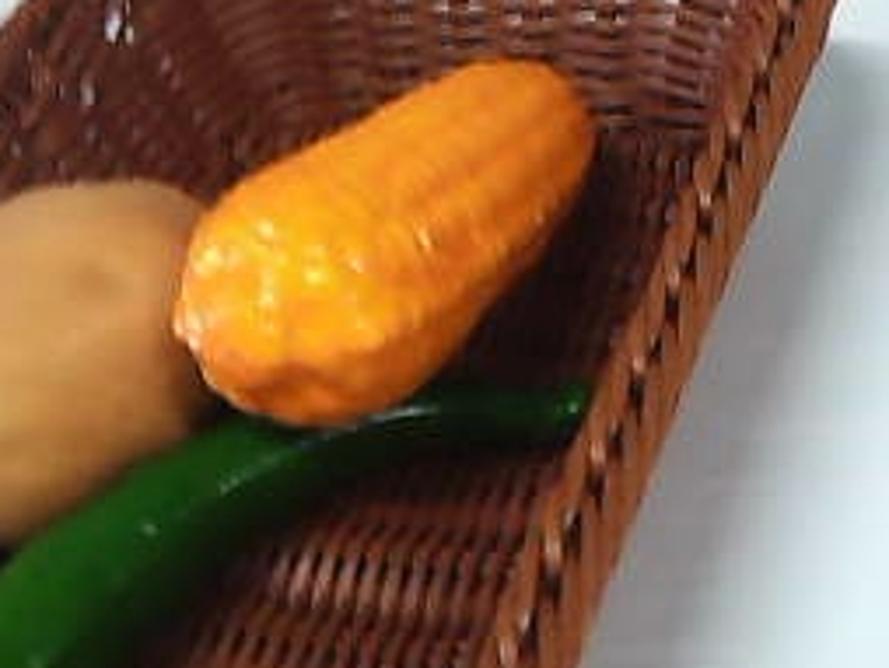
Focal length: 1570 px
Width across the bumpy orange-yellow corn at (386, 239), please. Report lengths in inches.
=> 2 in
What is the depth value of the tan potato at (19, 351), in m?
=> 0.30 m
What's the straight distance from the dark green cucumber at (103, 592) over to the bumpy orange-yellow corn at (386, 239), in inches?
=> 3 in
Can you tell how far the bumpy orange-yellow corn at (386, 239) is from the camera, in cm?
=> 29 cm
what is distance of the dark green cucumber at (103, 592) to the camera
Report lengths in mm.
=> 292 mm
